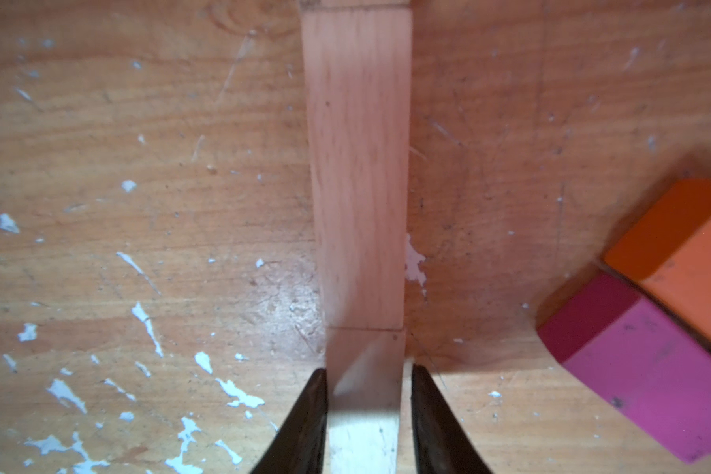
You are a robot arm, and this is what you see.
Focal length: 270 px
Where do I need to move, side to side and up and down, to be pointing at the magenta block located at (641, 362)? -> Right by 7.9 cm; up by 2.0 cm.
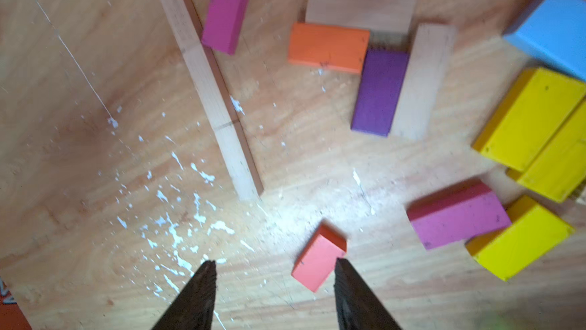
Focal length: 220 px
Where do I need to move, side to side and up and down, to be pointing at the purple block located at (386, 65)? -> Right by 8.1 cm; up by 6.3 cm.
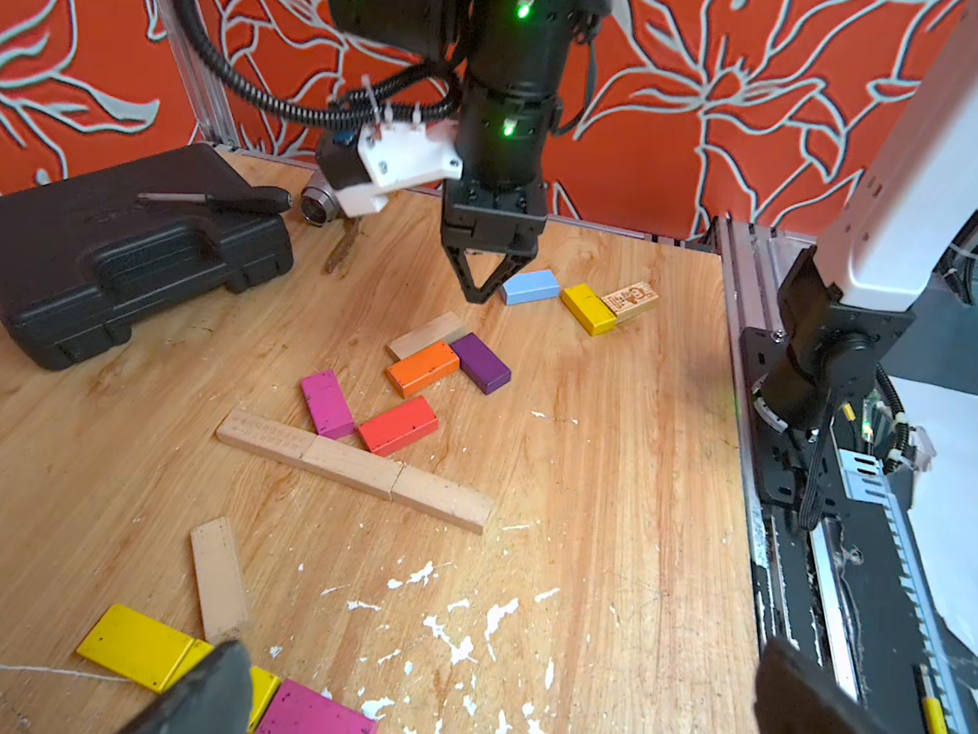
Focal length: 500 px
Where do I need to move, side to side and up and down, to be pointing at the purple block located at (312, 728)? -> Left by 10.8 cm; down by 20.6 cm.
